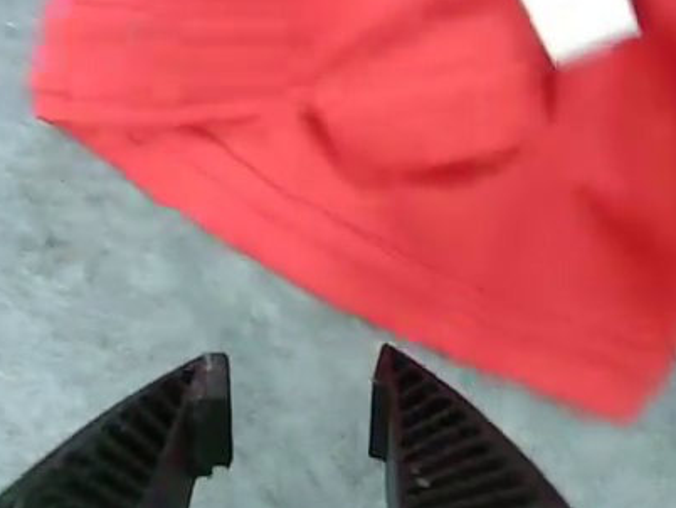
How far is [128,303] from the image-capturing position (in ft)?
0.561

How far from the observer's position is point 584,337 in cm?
17.6

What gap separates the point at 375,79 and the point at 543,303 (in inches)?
2.43

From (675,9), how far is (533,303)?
0.213 ft

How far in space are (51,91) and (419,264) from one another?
0.086m

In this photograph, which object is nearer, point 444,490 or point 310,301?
point 444,490

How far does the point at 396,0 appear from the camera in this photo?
0.150 meters

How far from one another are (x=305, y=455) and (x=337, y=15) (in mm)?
102

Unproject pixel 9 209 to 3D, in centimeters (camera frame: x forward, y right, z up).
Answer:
(16.3, -7.2, 1.0)

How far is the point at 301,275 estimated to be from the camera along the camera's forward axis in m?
0.170

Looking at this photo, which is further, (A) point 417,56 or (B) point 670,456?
(B) point 670,456

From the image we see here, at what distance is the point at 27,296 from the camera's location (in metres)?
0.170

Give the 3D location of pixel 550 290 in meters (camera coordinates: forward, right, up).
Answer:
(0.172, 0.046, -0.008)

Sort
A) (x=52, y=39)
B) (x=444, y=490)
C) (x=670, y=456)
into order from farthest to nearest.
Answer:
(x=670, y=456) → (x=52, y=39) → (x=444, y=490)

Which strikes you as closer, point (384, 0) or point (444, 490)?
point (444, 490)

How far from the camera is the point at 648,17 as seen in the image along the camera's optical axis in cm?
15.2

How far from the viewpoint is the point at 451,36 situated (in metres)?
0.153

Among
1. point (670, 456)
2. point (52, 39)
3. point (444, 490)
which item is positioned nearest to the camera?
point (444, 490)

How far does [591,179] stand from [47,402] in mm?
132

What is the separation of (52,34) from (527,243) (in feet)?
0.352

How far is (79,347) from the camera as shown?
174mm

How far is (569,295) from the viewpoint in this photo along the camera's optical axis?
0.565 ft

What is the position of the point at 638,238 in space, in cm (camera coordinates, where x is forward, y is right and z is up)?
(16.4, 6.1, 0.3)
